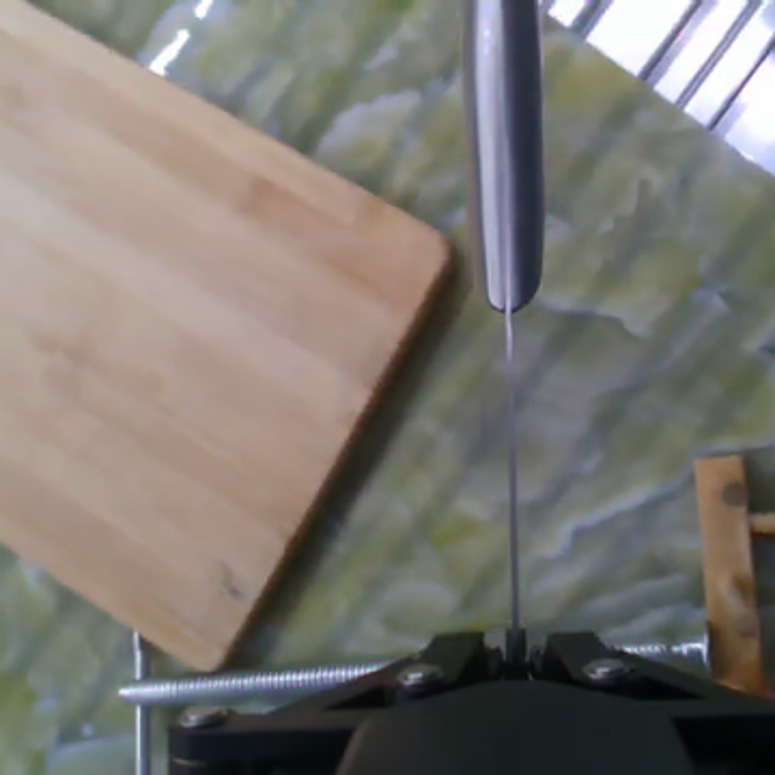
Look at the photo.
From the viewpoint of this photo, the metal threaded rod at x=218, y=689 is 46.4 centimeters away.
